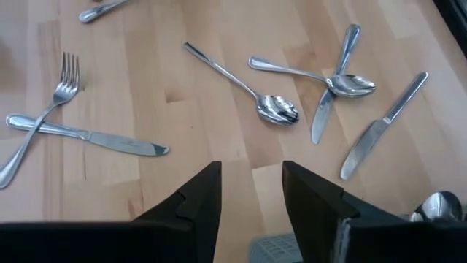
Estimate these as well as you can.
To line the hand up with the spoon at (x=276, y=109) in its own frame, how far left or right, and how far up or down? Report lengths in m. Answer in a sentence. To line the gripper up with the spoon at (x=276, y=109) in its own frame, it should move 0.047 meters right and 0.030 meters down.
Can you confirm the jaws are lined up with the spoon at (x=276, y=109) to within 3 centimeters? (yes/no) no
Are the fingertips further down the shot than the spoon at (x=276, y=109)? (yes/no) Yes.
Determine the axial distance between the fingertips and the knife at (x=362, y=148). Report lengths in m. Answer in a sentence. The remaining forward travel before the fingers are even with the knife at (x=362, y=148) is 0.197 meters.
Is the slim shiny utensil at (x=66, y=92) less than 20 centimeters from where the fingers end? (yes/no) no
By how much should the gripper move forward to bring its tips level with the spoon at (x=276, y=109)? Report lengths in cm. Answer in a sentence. For the fingertips to be even with the spoon at (x=276, y=109), the arm must advance 20.6 centimeters.
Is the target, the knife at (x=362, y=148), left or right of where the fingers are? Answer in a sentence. To reach the knife at (x=362, y=148), the hand has to go right.
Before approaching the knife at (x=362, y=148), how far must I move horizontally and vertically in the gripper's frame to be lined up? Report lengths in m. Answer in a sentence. To line the gripper up with the knife at (x=362, y=148) in its own frame, it should move 0.166 meters right and 0.082 meters down.
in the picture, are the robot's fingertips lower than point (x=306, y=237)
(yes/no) No.
